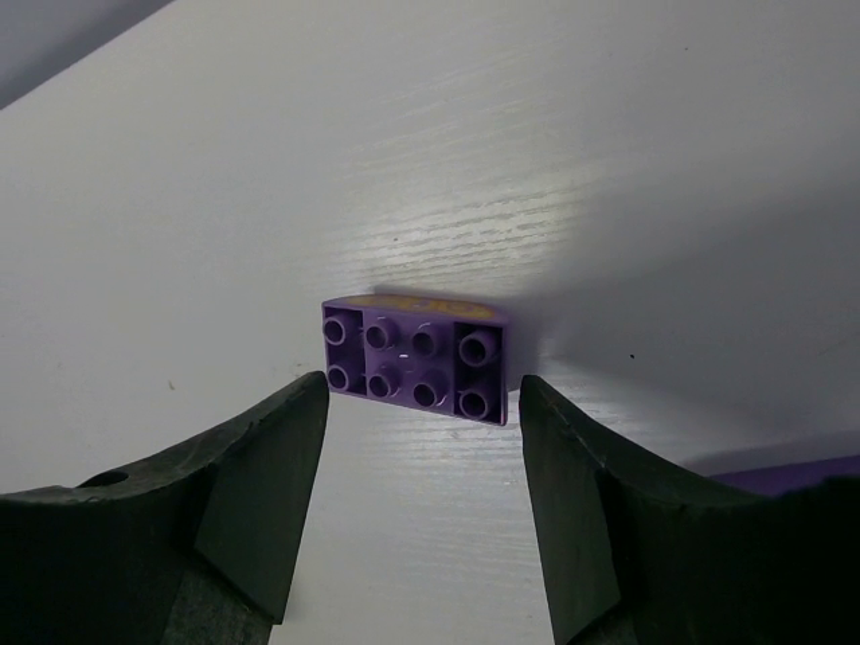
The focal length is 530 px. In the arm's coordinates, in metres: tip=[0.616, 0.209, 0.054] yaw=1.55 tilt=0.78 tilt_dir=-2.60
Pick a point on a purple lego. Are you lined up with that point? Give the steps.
Purple lego: pixel (427, 355)
Where the gripper would land if lowered straight down: (429, 380)
Gap right in the picture ≈ 0.000 m
Gap up in the picture ≈ 0.008 m
Picture right, in the arm's axes = (cos(yaw), sin(yaw)) = (cos(1.55), sin(1.55)) = (0.021, 1.000)
Picture up, in the arm's axes = (-sin(yaw), cos(yaw)) = (-1.000, 0.021)
Move = gap right × picture right + gap up × picture up = 0.000 × (0.021, 1.000) + 0.008 × (-1.000, 0.021) = (-0.008, 0.000) m
Target = tip + move = (0.616, 0.209) + (-0.008, 0.000) = (0.608, 0.209) m
Distance to move = √((-0.008)² + 0.000²) = 0.008 m
Lined up (within 0.02 m)? 0.008 < 0.02, so yes
